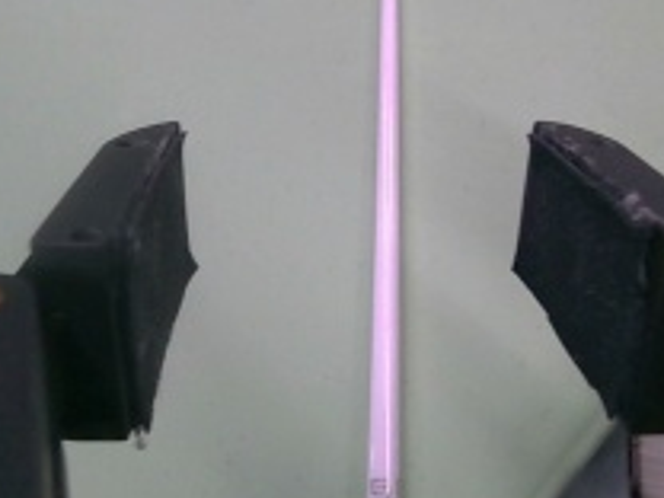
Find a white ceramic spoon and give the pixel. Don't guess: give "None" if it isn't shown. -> None
Give the depth of the spot at [221, 122] relative to the camera. -> roughly 224 millimeters
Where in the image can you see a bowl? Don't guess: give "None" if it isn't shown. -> None
the depth at the stick at pixel [384, 138]? Don't guess: give "None" if it isn't shown. -> roughly 198 millimeters
Could you estimate how far the spot at [352, 336] is from the camera? -> roughly 180 millimeters
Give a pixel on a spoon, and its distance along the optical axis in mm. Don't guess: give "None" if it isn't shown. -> None
